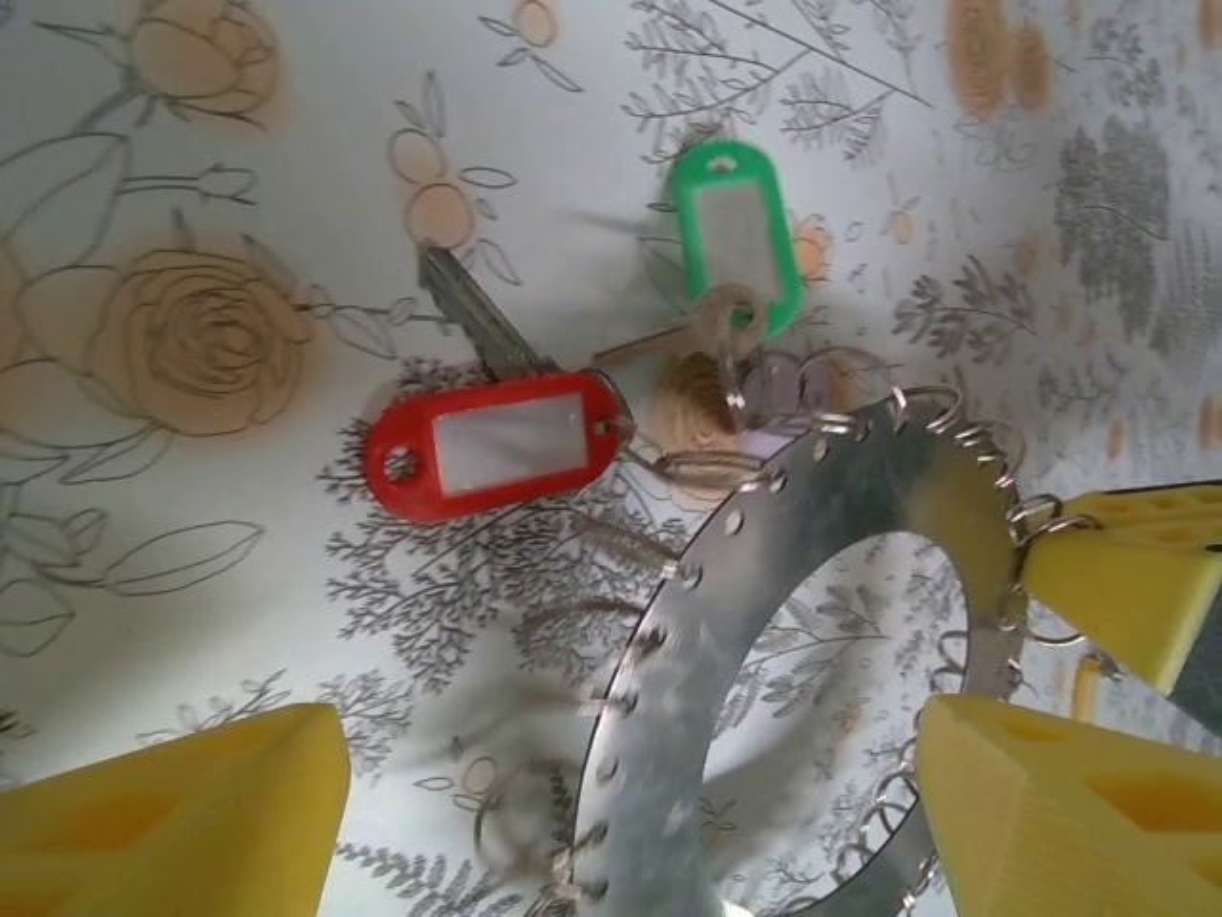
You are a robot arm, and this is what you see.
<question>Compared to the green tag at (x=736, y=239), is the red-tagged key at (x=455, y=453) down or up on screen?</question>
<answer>down</answer>
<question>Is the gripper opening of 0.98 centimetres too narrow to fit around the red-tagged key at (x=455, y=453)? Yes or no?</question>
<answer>yes</answer>
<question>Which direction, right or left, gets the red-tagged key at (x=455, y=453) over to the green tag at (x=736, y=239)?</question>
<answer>right</answer>
